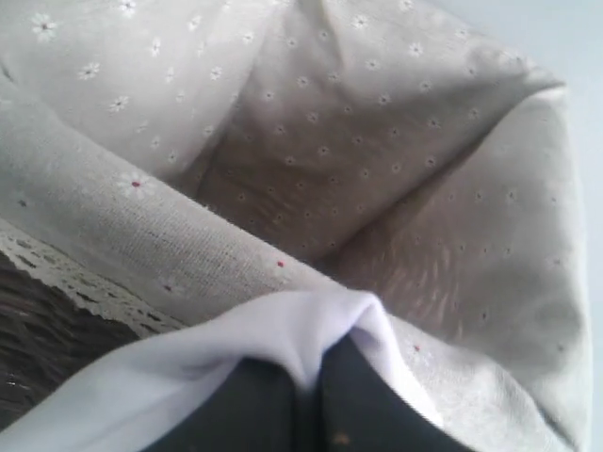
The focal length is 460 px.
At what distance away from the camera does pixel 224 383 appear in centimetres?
7.9

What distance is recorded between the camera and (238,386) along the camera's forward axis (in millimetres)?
78

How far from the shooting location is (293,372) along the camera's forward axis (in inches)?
3.36

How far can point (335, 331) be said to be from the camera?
3.78 inches

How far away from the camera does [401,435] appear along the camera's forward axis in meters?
0.064

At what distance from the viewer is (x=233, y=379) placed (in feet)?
0.265

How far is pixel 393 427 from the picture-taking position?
0.218 ft

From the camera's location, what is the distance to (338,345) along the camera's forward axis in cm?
9.3

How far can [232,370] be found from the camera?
86mm
